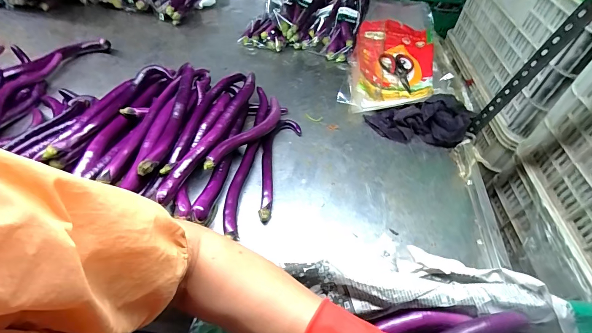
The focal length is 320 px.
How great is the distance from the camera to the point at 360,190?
0.63 meters

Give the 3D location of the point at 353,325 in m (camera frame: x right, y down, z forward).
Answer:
(0.050, 0.139, 0.281)

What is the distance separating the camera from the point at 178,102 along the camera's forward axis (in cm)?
65.0

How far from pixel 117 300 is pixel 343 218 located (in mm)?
421

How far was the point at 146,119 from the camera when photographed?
0.65 metres

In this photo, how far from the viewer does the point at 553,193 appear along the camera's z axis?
69.3cm

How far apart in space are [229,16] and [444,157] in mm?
823

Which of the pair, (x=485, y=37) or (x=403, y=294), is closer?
(x=403, y=294)

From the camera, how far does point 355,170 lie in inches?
26.20

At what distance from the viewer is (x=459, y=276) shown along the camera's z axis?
0.46 m

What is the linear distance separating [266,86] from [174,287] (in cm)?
66.2

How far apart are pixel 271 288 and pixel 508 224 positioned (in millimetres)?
766

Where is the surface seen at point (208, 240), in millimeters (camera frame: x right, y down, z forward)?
(-85, 72, 311)

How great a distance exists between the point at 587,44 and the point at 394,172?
449 mm

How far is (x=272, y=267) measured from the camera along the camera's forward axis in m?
0.32

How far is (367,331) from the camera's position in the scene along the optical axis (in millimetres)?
278

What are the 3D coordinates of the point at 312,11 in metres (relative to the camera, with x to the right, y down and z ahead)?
(0.051, -0.491, 1.013)

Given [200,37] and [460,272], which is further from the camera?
[200,37]

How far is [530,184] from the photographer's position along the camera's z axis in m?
0.75

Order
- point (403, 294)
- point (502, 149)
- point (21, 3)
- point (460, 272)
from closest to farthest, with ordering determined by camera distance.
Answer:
point (403, 294), point (460, 272), point (502, 149), point (21, 3)

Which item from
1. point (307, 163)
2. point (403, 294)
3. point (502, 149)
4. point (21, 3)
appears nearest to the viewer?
point (403, 294)

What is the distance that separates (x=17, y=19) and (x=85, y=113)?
0.60 meters

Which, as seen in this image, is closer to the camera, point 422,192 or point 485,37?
point 422,192
